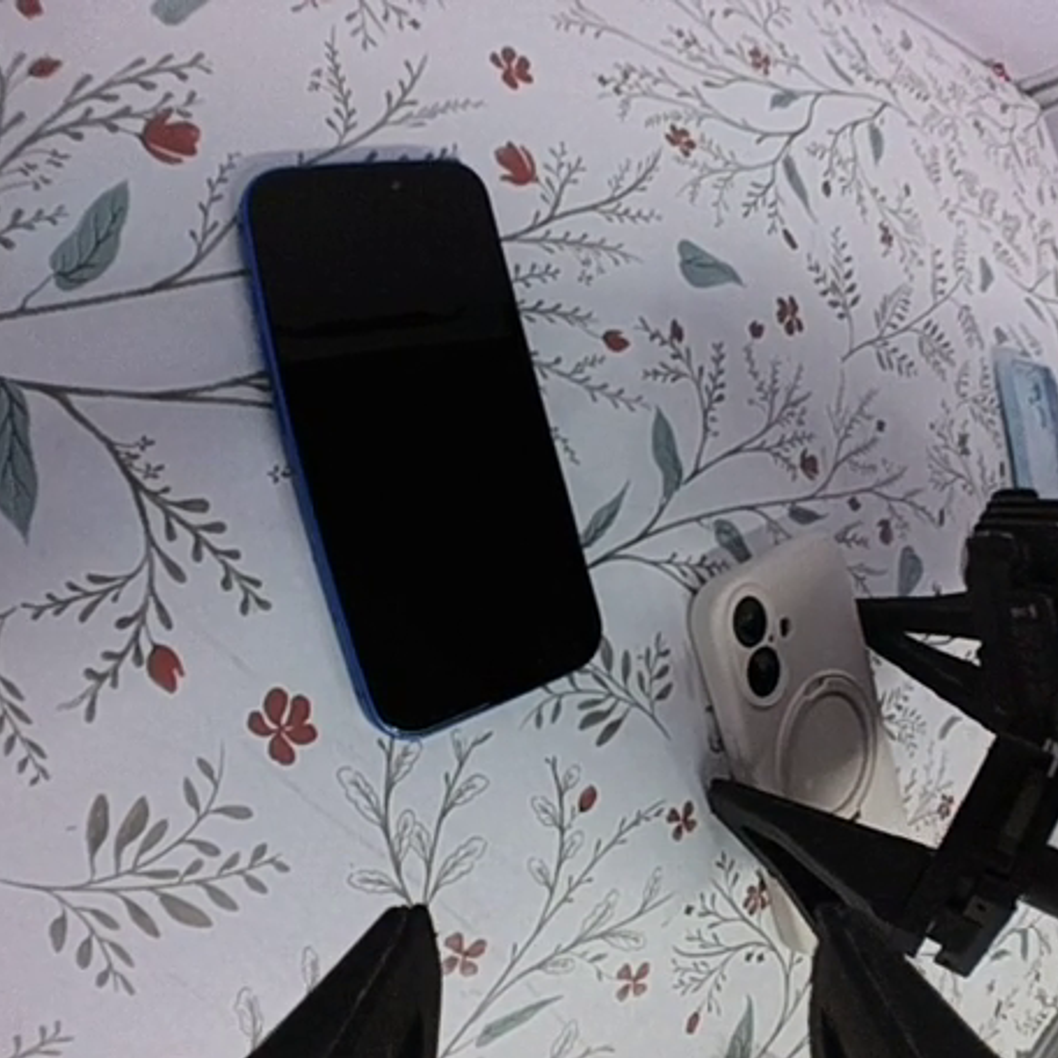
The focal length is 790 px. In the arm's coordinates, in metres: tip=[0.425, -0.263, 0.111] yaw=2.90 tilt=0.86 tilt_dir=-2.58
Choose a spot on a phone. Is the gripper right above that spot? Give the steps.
Phone: at (430, 481)
Where the gripper would land: (346, 808)
Error right in the image ≈ 0.017 m
Error up in the image ≈ 0.080 m
Image right, in the arm's axes = (cos(yaw), sin(yaw)) = (cos(2.90), sin(2.90)) = (-0.971, 0.239)
Image up, in the arm's axes = (-sin(yaw), cos(yaw)) = (-0.239, -0.971)
Move = error right · image right + error up · image up = 0.017 · (-0.971, 0.239) + 0.080 · (-0.239, -0.971) = (-0.036, -0.074) m
Target = tip + move = (0.425, -0.263) + (-0.036, -0.074) = (0.389, -0.337) m
Length of the move = √((-0.036)² + (-0.074)²) = 0.082 m
Lined up (within 0.02 m)? 0.082 ≥ 0.02, so no
